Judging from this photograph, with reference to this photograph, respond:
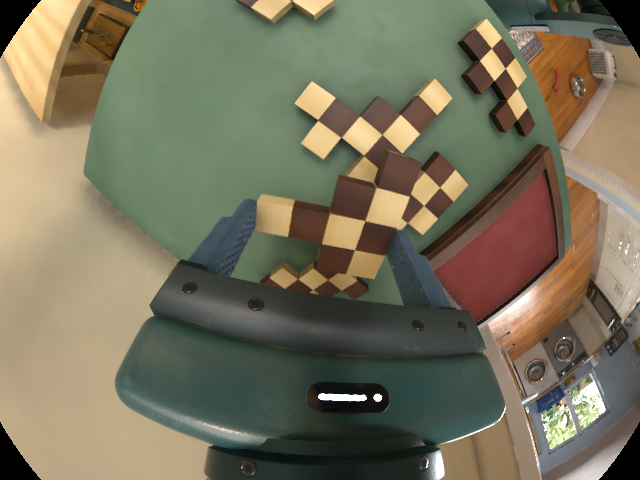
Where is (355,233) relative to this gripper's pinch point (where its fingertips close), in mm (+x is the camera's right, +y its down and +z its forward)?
(20, 5, -4)

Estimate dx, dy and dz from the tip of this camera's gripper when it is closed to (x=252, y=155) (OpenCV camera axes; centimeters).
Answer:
(-6.6, -6.8, 3.4)

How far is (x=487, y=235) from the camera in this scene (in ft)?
0.676

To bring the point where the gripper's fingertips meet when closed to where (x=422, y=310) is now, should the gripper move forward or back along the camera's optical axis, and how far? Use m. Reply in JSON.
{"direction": "back", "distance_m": 0.083}

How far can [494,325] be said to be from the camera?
65.92 inches

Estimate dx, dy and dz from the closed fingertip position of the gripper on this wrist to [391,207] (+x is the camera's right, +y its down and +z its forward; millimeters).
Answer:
(42, -12, -15)

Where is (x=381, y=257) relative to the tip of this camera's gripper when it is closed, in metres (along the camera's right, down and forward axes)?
(0.041, 0.022, 0.006)

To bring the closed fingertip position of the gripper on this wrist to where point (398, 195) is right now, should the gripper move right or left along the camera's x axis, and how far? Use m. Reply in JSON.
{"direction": "right", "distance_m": 0.046}

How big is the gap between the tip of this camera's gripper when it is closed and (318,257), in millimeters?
25

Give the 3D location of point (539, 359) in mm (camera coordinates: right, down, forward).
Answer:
(3597, 1958, 1951)

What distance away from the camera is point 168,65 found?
13.1cm

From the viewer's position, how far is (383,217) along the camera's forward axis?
14.1 cm

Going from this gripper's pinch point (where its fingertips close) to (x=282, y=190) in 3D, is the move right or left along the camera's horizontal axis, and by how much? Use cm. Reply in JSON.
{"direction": "left", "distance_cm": 4.0}

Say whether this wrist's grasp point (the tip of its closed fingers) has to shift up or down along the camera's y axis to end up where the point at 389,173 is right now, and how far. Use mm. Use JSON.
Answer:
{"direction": "up", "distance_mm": 31}

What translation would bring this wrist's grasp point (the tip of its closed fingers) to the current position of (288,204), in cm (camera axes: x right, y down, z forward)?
(-2.4, -1.4, -1.2)

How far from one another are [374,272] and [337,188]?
0.073m

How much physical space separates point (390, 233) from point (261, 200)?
0.293ft

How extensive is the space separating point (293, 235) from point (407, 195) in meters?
0.080

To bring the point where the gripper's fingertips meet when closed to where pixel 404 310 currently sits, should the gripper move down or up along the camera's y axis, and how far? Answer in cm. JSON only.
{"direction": "down", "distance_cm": 3.3}

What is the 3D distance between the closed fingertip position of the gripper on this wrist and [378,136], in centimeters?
8.8
